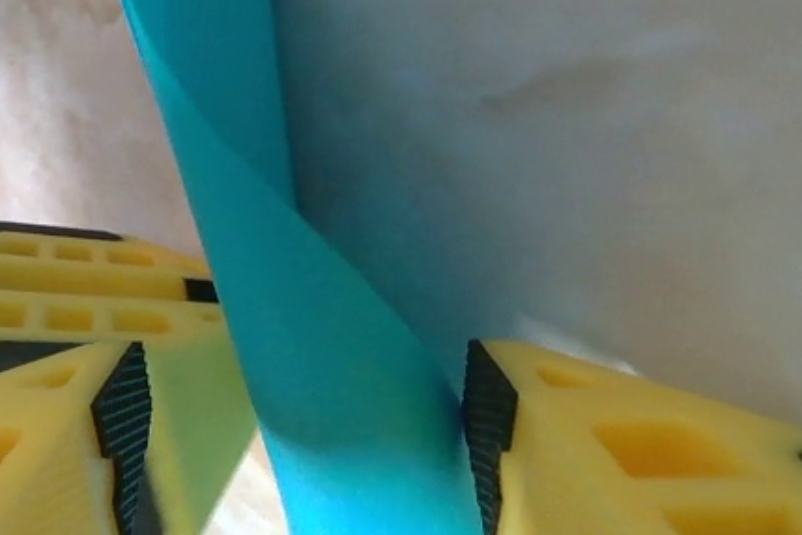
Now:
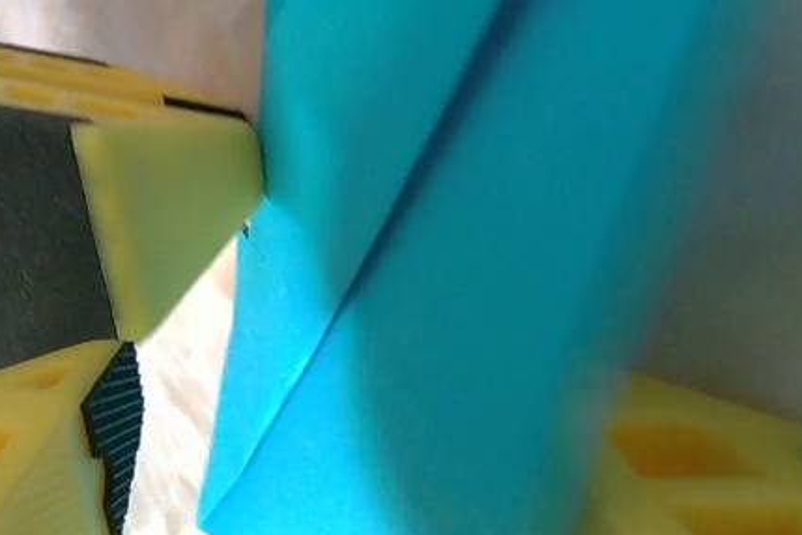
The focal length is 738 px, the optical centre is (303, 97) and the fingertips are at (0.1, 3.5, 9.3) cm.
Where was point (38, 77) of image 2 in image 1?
[68, 280]
